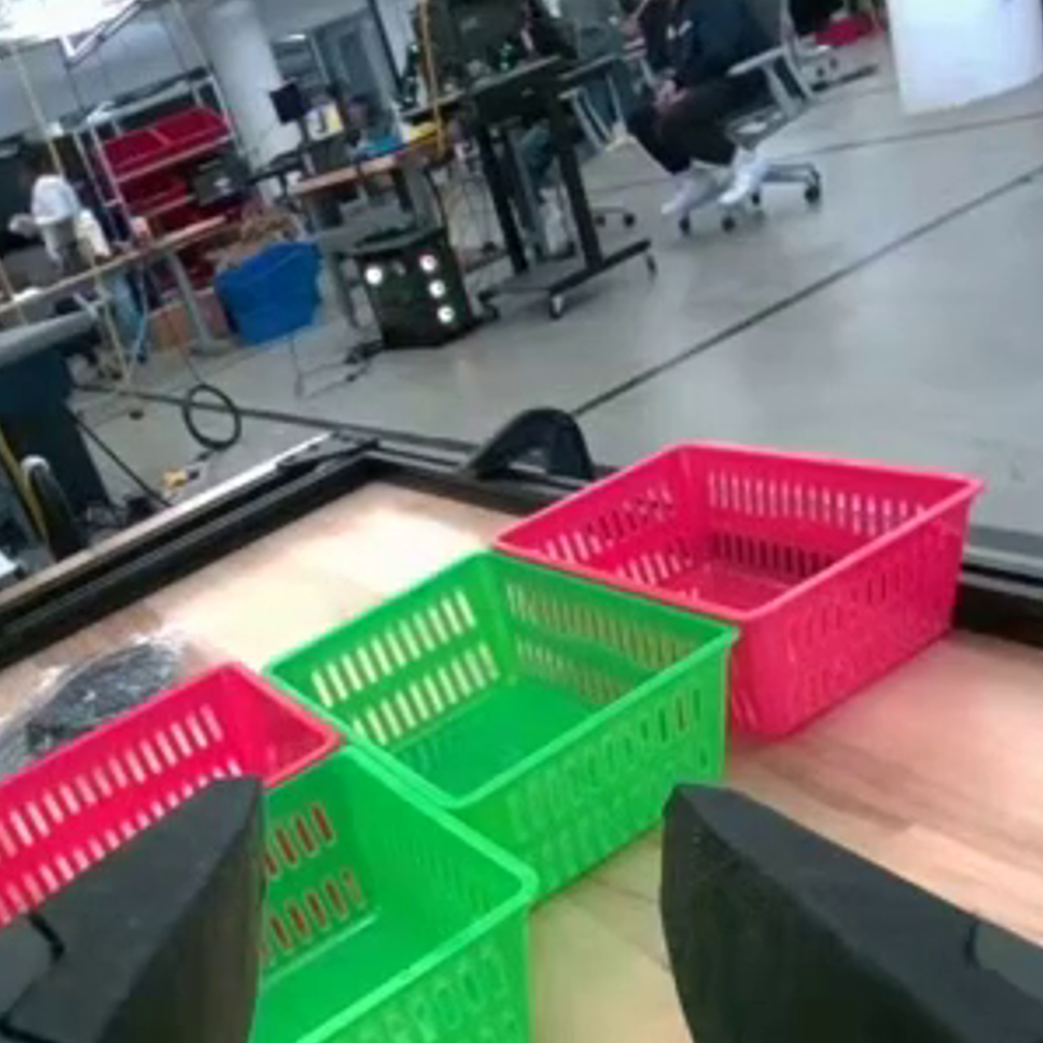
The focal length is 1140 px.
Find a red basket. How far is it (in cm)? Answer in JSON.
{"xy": [792, 544], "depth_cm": 46.8}
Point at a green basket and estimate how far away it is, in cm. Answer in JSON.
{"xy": [530, 684], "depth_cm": 47.6}
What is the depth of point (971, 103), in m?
5.297
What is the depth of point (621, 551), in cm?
50.0
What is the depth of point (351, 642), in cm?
45.7
